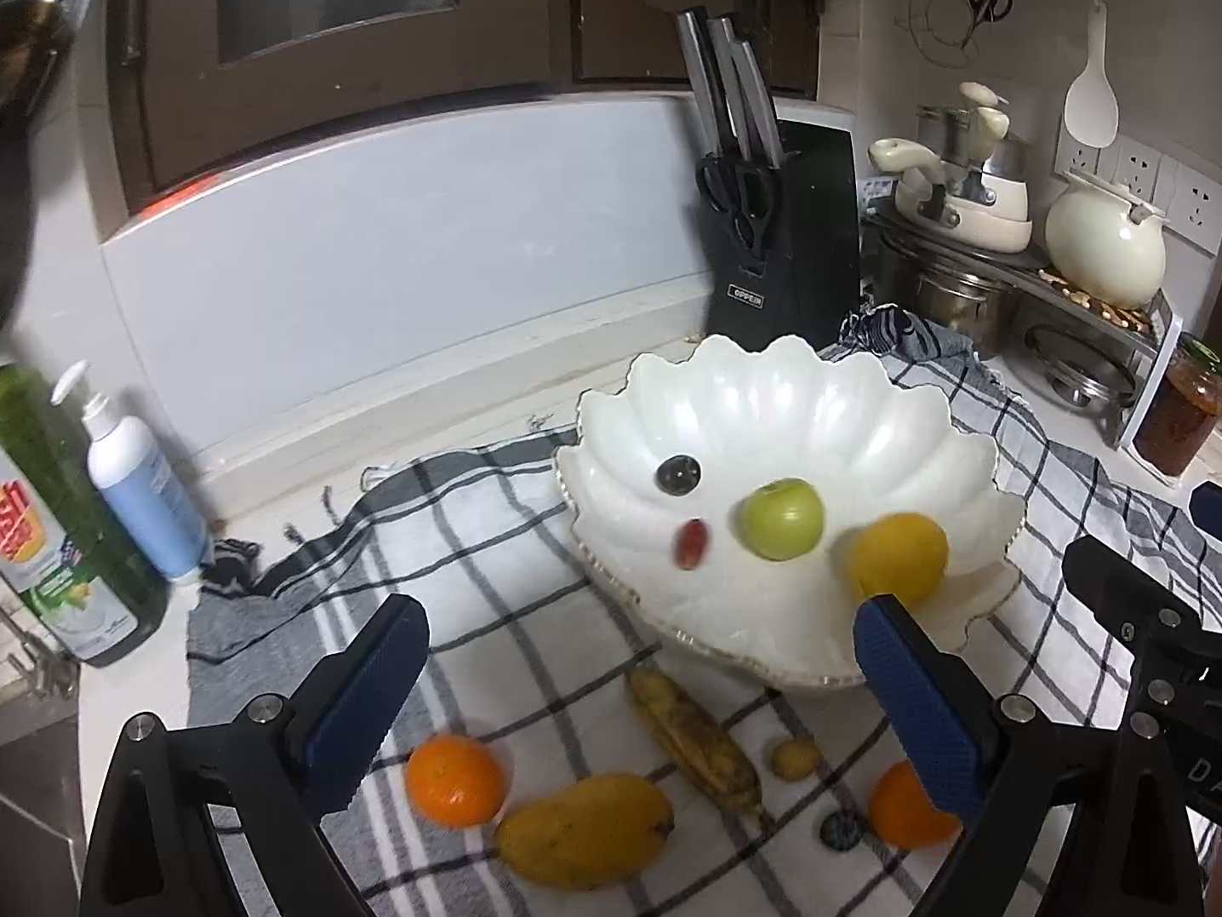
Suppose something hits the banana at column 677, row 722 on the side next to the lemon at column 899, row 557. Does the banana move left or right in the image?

Left.

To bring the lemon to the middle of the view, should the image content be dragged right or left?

Left.

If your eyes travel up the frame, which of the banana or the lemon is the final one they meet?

The lemon.

